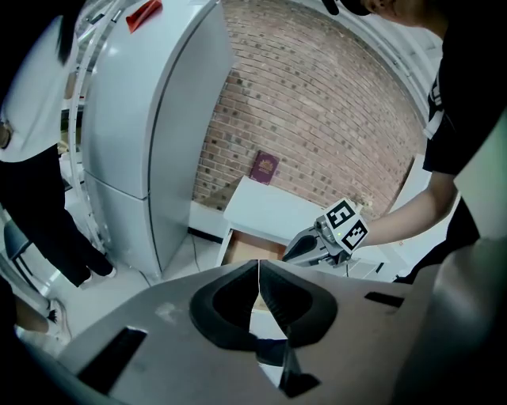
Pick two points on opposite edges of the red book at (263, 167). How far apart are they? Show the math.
Real span ≈ 16.3 cm
Edge pixels: (253, 163), (274, 172)
Span in the image = √((274 − 253)² + (172 − 163)²) = 23 px
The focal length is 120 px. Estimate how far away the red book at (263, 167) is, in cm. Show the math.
Distance = focal length × real span / span in the image = 120 × 16.3 / 23 = 85.0 cm
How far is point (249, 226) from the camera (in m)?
0.40
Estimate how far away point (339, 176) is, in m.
0.93
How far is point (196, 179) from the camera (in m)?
0.93
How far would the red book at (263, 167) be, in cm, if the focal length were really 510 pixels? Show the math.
Distance = focal length × real span / span in the image = 510 × 16.3 / 23 = 361.4 cm
